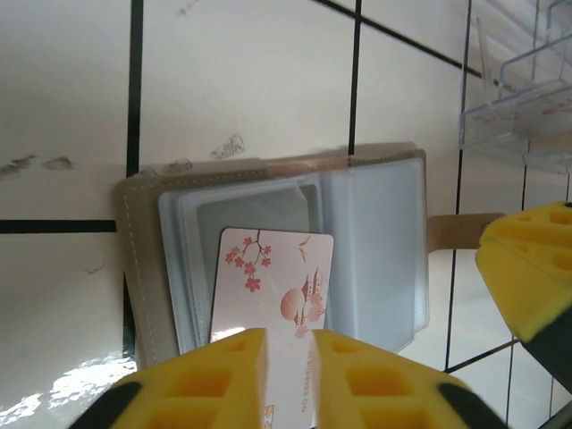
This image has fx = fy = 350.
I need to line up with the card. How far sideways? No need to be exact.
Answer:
Left 6 millimeters.
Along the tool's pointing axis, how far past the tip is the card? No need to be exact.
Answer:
41 millimeters.
